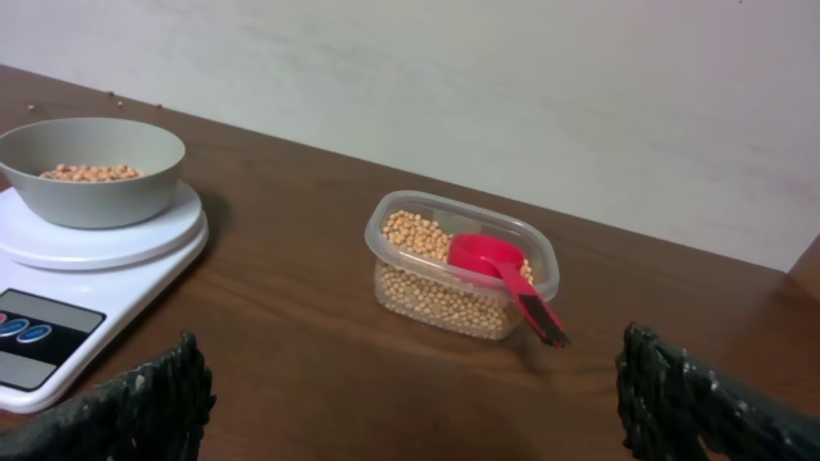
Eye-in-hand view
Identify whether the red scoop at (506, 274) is left or right of the gripper in the image. Reply in plain English.

From the hand's current position, the red scoop at (506, 274) is to the right.

How far must you still advance to be level with the pale bowl at (90, 169)? Reply in plain English.

The gripper's remaining advance to be level with the pale bowl at (90, 169) is 0.257 m.

what depth is the white scale at (77, 274) at
Reply in plain English.

The z-distance from the camera to the white scale at (77, 274) is 0.288 m.

Tell me the sideways offset of the pale bowl at (90, 169) relative to the end effector. Reply in plain English.

Lining my fingers up with the pale bowl at (90, 169) takes a sideways move of 0.264 m to the left.

The red scoop at (506, 274): still ahead of the fingertips after they advance 0.09 m in the direction they face?

Yes.

Lateral shift needed to align the end effector with the white scale at (77, 274)? Reply in plain English.

The TCP must translate sideways to align with the white scale at (77, 274), by 0.231 m to the left.

